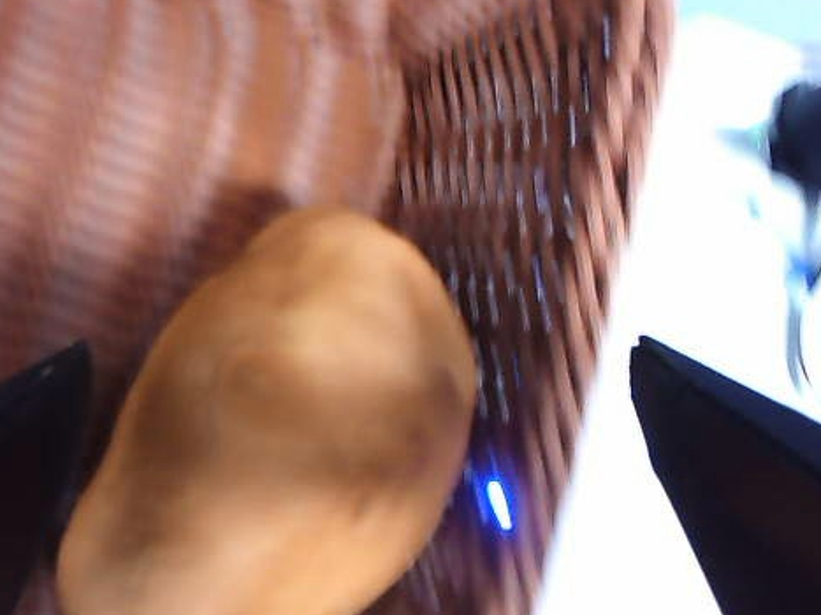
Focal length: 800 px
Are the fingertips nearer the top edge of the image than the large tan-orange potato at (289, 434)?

yes

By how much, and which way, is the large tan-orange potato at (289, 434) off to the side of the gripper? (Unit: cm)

1.3 cm left

